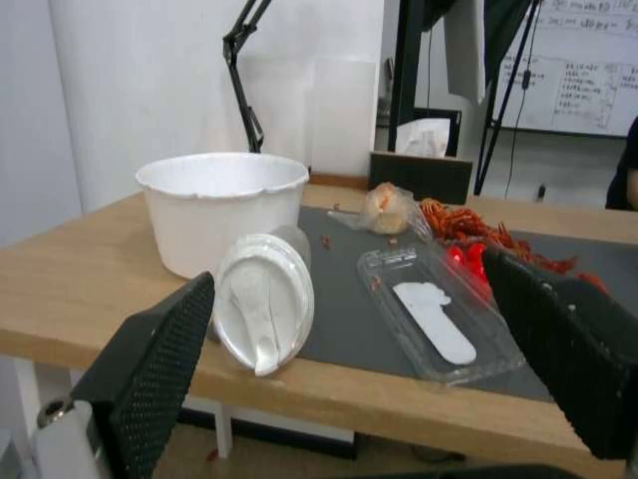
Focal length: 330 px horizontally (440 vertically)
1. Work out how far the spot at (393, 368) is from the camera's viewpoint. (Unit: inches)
That's 11.5 in.
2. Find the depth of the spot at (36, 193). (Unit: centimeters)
Close to 91.1 cm.
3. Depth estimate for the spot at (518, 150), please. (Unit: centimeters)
Looks like 263.6 cm.
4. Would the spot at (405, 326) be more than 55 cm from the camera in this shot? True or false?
false
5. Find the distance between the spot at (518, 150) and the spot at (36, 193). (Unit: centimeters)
Around 303.6 cm.
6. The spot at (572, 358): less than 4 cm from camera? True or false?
false
